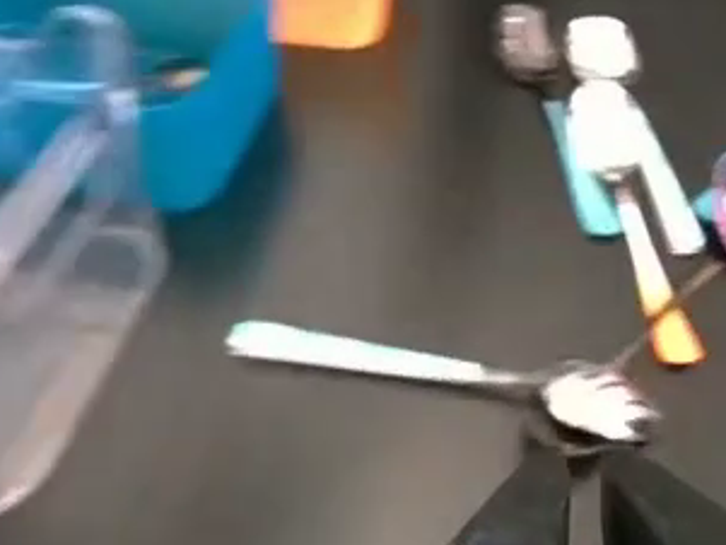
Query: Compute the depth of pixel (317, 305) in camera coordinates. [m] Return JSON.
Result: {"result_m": 0.350}
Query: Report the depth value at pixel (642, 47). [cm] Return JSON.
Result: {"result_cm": 47.0}
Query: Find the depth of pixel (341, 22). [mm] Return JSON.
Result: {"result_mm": 460}
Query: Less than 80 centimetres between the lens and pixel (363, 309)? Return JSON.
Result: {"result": true}
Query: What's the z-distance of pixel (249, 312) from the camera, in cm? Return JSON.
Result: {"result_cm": 35.0}
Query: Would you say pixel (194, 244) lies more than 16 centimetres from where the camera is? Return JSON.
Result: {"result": true}
